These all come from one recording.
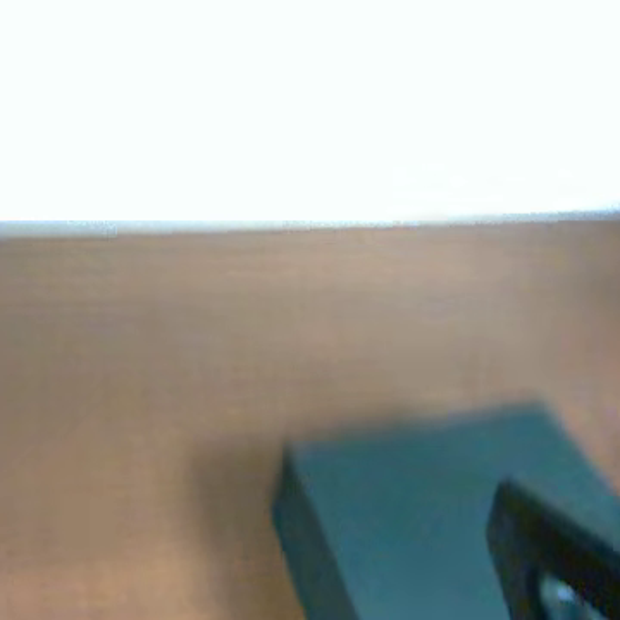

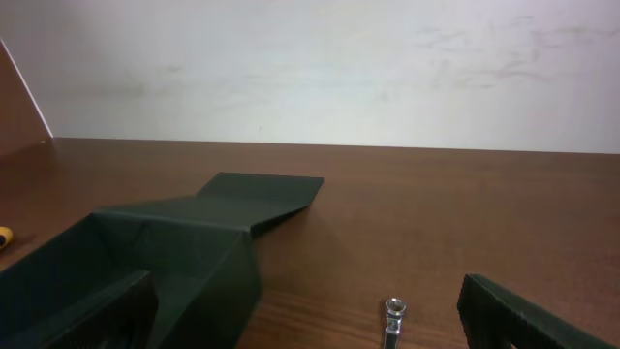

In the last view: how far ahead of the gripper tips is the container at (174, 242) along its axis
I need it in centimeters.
19.5 cm.
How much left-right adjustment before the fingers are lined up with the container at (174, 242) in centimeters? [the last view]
14.0 cm left.
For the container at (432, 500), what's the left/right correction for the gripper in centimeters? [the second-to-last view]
12.6 cm right.
